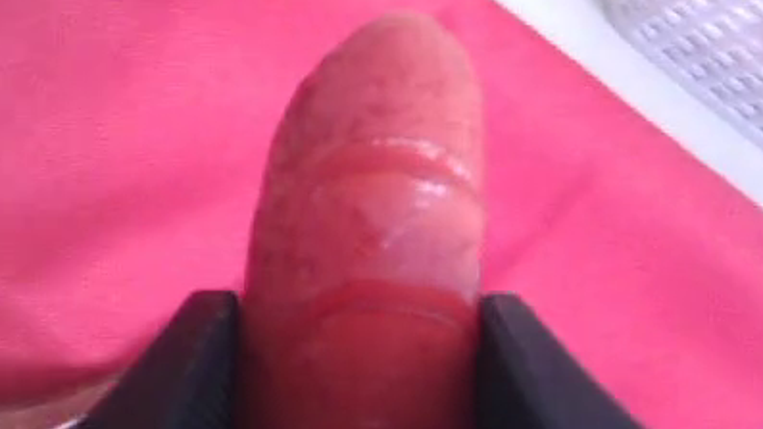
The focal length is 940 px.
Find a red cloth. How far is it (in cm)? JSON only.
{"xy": [35, 6], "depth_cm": 24.8}
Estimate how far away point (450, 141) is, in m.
0.11
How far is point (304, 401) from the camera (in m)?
0.09
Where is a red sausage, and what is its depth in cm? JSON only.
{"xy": [360, 328], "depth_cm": 9.5}
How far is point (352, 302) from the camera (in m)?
0.10
